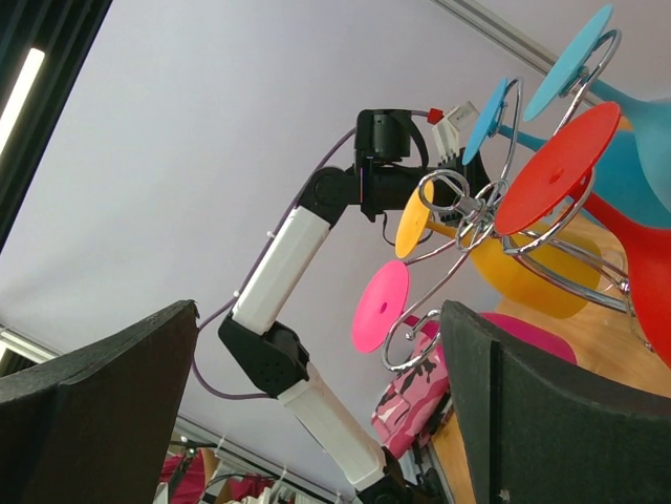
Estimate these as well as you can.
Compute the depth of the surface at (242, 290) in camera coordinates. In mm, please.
638 mm
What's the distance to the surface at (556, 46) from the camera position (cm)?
80.9 cm
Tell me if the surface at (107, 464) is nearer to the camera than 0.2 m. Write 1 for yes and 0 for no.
1
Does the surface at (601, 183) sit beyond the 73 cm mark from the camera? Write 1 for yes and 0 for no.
0
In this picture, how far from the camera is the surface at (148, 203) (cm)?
90.5 cm
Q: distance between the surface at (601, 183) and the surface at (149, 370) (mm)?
346 mm
